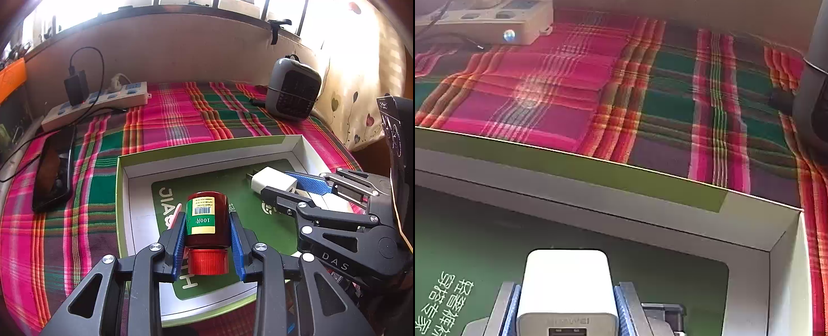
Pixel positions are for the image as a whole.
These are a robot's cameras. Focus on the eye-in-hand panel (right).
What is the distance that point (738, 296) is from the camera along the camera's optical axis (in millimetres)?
147

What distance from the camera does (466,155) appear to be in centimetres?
16.6

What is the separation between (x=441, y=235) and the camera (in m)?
0.153

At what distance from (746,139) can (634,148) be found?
0.274 feet

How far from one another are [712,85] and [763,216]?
0.545ft

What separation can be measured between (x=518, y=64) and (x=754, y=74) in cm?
21.8

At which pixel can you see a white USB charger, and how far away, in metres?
[566,301], 0.105 metres

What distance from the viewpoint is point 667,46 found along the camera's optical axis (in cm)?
33.2

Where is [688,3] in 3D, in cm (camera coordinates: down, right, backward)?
(-19.0, 8.3, -36.5)

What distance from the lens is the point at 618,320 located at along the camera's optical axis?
0.104 metres

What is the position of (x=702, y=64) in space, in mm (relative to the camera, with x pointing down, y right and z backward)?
(-96, 78, -311)

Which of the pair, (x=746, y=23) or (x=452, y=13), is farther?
(x=746, y=23)

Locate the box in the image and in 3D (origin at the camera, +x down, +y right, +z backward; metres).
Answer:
[763,232], at (0.028, 0.069, -0.154)

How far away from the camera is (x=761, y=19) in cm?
35.2

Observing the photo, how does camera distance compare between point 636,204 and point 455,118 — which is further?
point 455,118

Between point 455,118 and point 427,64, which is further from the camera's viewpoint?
point 427,64

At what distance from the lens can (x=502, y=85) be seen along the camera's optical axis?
0.842ft

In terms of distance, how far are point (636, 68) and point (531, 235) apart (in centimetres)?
18.5

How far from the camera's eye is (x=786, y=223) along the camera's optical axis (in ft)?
0.482
